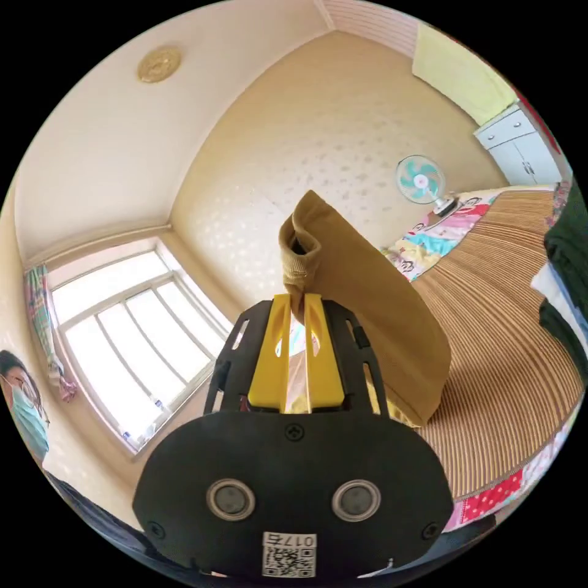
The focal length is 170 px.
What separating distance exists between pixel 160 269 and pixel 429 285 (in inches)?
120.61

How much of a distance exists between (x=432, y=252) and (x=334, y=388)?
1152 millimetres

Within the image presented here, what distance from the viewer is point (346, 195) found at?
1.300m

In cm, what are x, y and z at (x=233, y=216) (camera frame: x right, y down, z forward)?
(-71.9, -98.6, 182.0)

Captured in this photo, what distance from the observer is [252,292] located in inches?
87.12

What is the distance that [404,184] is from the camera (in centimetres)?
105.2

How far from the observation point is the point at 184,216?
2069 millimetres

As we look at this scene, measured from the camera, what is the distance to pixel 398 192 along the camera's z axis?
1.124m

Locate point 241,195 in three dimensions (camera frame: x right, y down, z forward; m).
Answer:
(-0.581, -1.156, 1.637)

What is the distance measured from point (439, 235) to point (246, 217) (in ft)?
6.035

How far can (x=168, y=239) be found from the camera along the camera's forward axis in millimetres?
2192

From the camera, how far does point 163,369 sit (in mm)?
1450

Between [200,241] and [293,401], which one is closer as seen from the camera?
[293,401]

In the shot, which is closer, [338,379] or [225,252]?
[338,379]

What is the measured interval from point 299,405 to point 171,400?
1525 millimetres

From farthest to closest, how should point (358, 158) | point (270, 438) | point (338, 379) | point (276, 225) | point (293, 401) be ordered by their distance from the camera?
point (276, 225)
point (358, 158)
point (293, 401)
point (338, 379)
point (270, 438)

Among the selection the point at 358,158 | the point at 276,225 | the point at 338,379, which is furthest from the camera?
the point at 276,225

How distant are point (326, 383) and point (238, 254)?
217.7 centimetres

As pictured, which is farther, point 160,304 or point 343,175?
point 160,304

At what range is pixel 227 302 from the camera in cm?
228.0

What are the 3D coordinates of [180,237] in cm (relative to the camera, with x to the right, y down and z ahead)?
(-179.0, -97.6, 226.8)

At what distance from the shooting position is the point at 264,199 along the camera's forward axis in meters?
1.594

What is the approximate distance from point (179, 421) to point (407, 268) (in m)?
2.356
